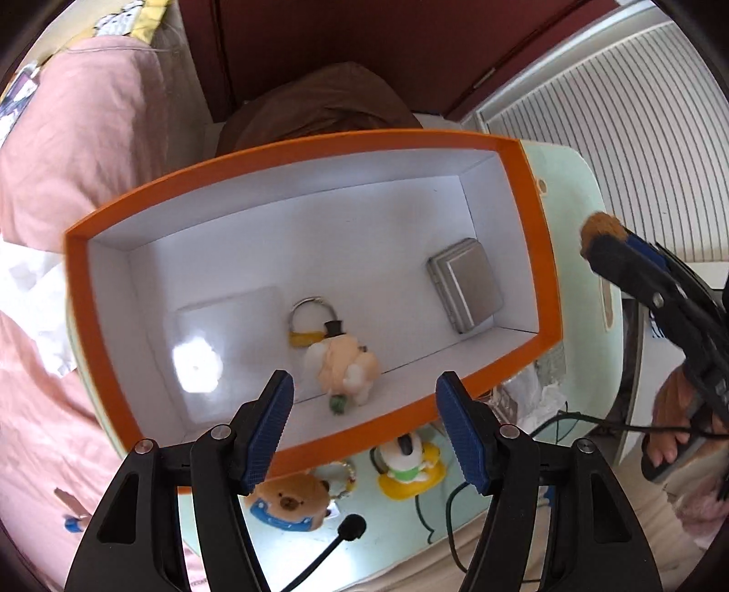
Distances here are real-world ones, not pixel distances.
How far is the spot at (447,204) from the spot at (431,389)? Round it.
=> About 5 inches, straight-line.
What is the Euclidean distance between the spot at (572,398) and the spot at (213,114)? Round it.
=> Looks like 38 inches.
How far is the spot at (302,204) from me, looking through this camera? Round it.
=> It's about 6 inches away.
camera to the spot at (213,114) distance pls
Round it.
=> That's 22 inches.
